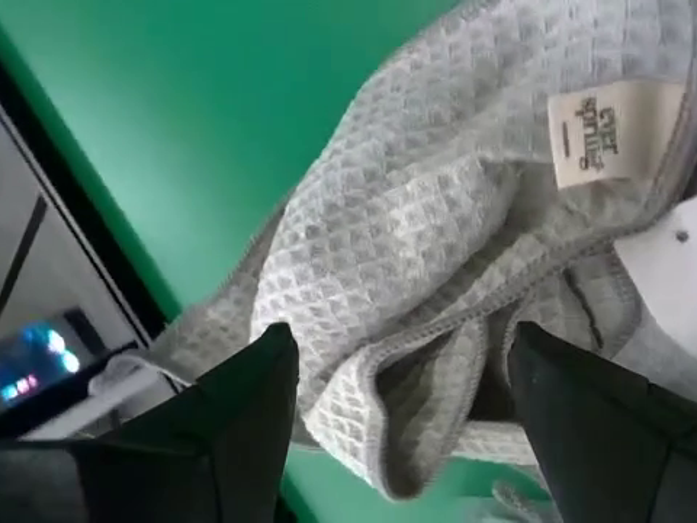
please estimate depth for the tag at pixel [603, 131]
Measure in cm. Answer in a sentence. The tag at pixel [603, 131] has a depth from the camera of 11.3 centimeters.
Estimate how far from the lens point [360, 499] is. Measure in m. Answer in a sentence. From the lens, point [360, 499] is about 0.290 meters away.
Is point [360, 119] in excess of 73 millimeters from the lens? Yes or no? yes
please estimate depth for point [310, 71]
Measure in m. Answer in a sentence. Point [310, 71] has a depth from the camera of 0.198 meters.
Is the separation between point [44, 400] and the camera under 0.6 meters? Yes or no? no
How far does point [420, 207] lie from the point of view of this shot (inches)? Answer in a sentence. From the viewpoint of this photo, point [420, 207] is 5.6 inches away.
